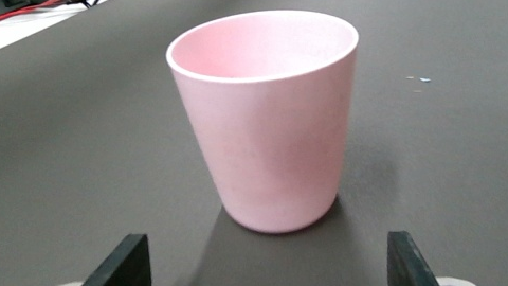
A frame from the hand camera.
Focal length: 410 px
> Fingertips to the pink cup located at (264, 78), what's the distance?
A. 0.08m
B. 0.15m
A
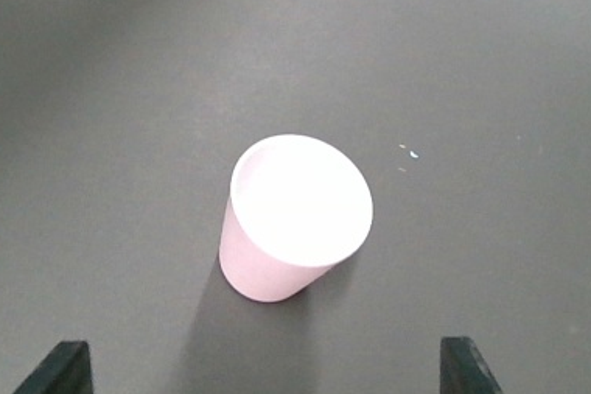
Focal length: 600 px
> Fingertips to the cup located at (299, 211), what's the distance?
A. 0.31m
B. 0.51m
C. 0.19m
C
